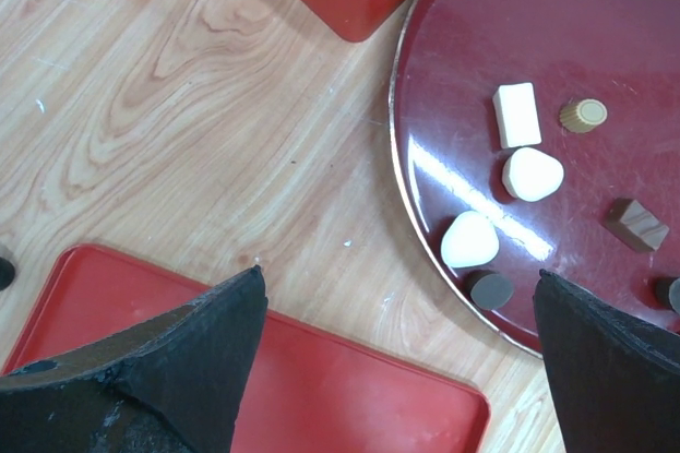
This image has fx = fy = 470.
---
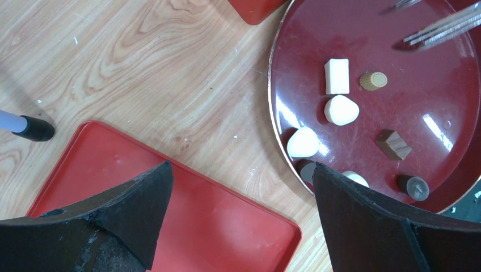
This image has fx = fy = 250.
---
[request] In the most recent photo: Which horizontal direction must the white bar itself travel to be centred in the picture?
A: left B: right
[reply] B
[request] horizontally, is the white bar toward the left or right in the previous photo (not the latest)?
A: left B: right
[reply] B
